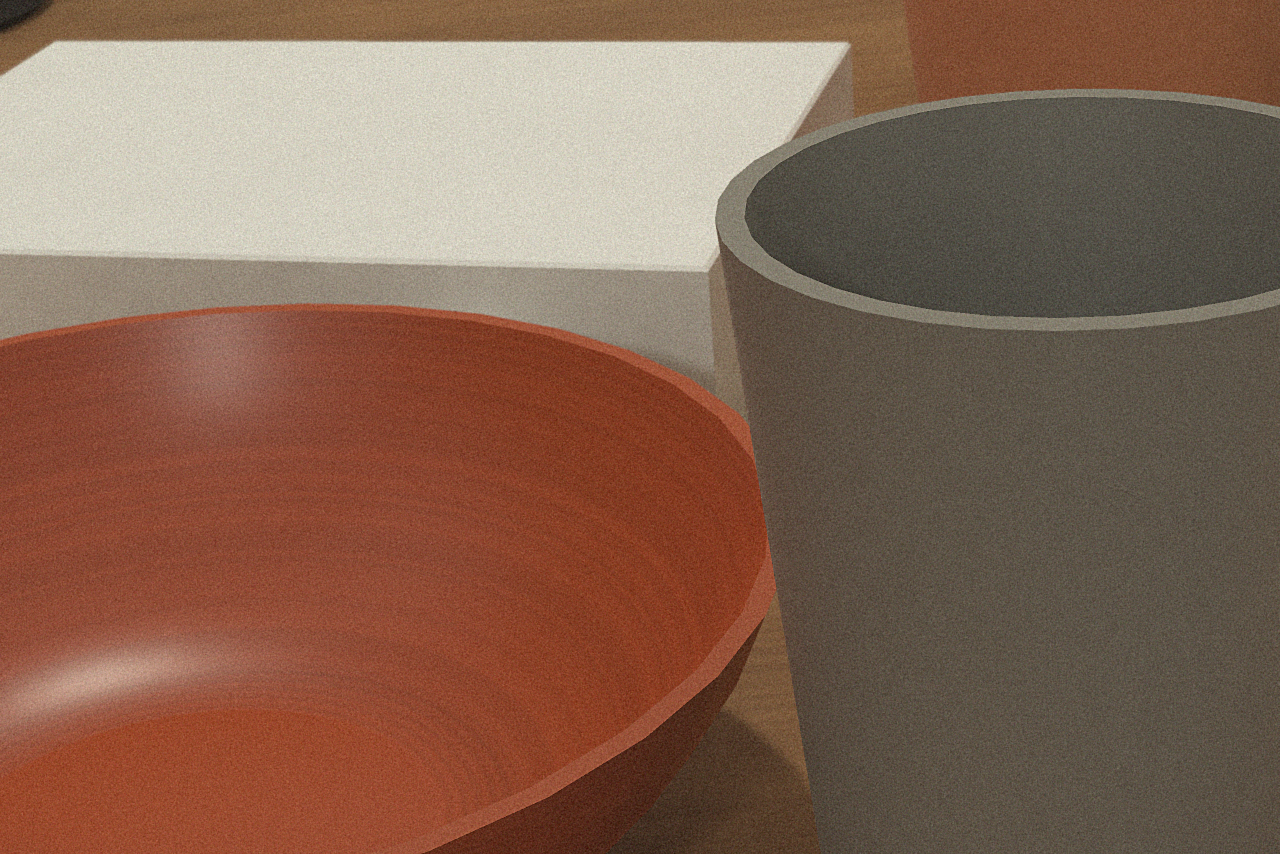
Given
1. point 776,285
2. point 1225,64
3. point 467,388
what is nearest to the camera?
point 776,285

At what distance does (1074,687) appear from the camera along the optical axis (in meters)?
0.25

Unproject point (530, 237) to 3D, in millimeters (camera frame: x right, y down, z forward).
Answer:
(-20, -34, 463)

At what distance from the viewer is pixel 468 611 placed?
15.53 inches

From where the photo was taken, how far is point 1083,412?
0.23m

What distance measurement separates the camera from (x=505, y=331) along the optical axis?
402 millimetres

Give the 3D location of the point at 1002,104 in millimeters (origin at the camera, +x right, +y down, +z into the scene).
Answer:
(41, -36, 288)

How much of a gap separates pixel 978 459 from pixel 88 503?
0.697 ft

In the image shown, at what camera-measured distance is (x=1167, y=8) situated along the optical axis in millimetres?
426

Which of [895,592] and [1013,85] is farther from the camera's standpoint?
[1013,85]

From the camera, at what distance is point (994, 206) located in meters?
0.29

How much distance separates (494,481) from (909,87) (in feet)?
0.98

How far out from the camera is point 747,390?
0.26 metres

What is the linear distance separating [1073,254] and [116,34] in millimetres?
531

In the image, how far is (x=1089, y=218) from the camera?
0.29 meters

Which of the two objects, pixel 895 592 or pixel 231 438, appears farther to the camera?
pixel 231 438

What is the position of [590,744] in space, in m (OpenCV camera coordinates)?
(-0.007, 0.044, 0.358)

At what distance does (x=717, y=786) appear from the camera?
37.0 cm

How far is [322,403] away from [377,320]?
0.02 meters

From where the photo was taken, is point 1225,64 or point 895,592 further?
point 1225,64

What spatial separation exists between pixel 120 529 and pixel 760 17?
14.65 inches

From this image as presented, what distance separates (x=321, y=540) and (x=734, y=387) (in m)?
0.09

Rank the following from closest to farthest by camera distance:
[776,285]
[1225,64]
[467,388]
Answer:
1. [776,285]
2. [467,388]
3. [1225,64]
